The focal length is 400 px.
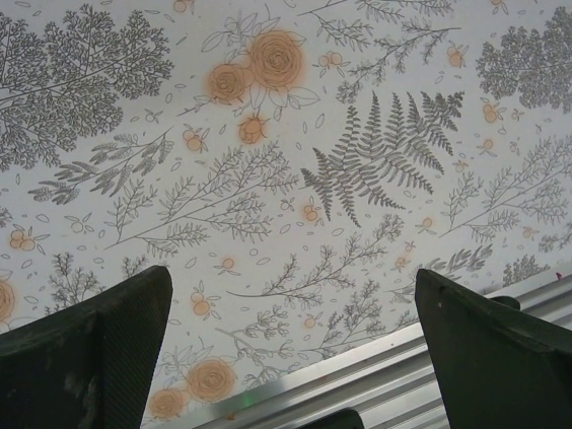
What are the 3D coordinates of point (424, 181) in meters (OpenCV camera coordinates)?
(0.121, -0.029, 0.348)

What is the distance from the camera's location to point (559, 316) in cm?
39.8

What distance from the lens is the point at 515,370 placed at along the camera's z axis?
0.086m

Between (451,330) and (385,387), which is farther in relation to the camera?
(385,387)

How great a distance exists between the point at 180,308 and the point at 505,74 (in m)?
0.345

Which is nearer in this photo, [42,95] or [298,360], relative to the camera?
[42,95]

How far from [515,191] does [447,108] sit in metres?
0.105

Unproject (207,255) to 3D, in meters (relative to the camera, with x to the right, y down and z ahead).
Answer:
(-0.063, 0.033, 0.320)

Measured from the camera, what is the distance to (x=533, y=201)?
37.3 cm

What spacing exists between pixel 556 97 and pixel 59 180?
428 mm

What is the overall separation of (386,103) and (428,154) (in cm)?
5.8

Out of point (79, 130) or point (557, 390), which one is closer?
point (557, 390)

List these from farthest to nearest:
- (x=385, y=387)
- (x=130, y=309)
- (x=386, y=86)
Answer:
(x=385, y=387) > (x=386, y=86) > (x=130, y=309)

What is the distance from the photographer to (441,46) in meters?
0.334

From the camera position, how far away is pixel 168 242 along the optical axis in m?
0.313

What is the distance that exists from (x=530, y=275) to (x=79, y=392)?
415mm

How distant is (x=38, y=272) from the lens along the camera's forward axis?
0.976ft

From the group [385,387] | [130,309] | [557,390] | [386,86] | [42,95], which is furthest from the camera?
[385,387]

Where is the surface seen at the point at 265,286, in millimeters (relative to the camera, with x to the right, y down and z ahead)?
(-17, 61, 333)

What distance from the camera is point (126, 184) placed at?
301 millimetres

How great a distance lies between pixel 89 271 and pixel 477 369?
0.286 meters

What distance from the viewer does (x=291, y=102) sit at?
31.7 centimetres

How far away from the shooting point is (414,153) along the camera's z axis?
0.342 m
